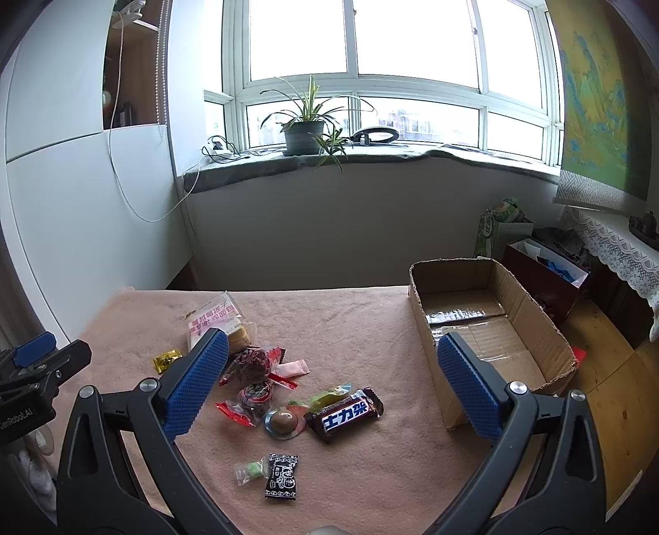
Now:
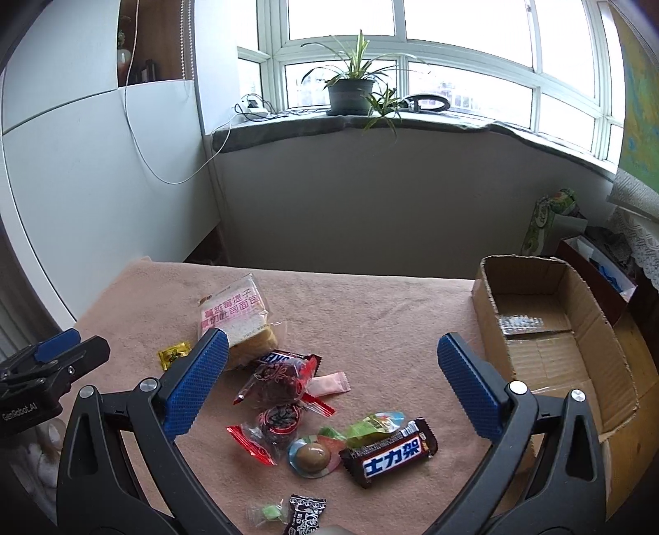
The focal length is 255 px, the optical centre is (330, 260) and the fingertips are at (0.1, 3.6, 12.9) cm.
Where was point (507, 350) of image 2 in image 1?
[433, 333]
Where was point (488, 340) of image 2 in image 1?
[420, 328]
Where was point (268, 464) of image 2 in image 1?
[249, 427]
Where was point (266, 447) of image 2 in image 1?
[246, 415]
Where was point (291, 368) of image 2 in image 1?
[262, 353]
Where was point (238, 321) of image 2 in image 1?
[219, 324]
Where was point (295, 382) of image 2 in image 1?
[265, 362]
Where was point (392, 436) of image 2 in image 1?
[343, 398]
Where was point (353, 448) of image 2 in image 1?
[314, 412]
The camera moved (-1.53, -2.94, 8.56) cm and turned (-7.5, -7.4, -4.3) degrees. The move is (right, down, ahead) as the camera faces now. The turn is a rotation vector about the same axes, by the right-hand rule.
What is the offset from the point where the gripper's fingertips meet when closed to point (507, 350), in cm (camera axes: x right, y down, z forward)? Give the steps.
Same point in image 1: (433, 333)
Lens distortion: too large to triangulate
Estimated depth ≈ 17.3 cm
Right of the camera ≈ 15.5 cm
Down from the camera ≈ 7.8 cm
From the fingertips = (right, down, depth) − fingertips = (15.5, 7.8, 17.3) − (0.1, 3.6, 12.9) = (15.4, 4.2, 4.4) cm
Between the fingers? no
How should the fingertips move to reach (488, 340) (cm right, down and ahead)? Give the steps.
Same point in image 1: (420, 328)
Lens distortion: too large to triangulate
Estimated depth ≈ 23.2 cm
Right of the camera ≈ 17.4 cm
Down from the camera ≈ 8.8 cm
From the fingertips = (right, down, depth) − fingertips = (17.4, 8.8, 23.2) − (0.1, 3.6, 12.9) = (17.3, 5.2, 10.3) cm
Between the fingers? no
